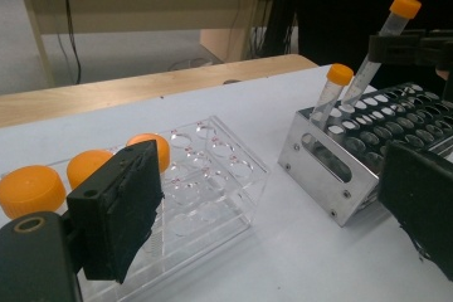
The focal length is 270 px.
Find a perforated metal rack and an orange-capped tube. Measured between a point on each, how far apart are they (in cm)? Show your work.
Perforated metal rack: pixel (331, 160), depth: about 26.5 cm
Orange-capped tube: pixel (84, 164), depth: about 11.7 cm
Difference in the image plane: about 15.5 cm
Depth difference = 26.5 - 11.7 = 14.8 cm
Straight-line distance = sqrt(difference in the image plane^2 + depth difference^2) = sqrt(15.5^2 + 14.8^2) = 21.4 cm
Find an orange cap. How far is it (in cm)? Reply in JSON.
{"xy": [29, 190], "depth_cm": 10.3}
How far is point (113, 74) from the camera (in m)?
1.70
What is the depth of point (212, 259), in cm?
22.2
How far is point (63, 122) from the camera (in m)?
0.31
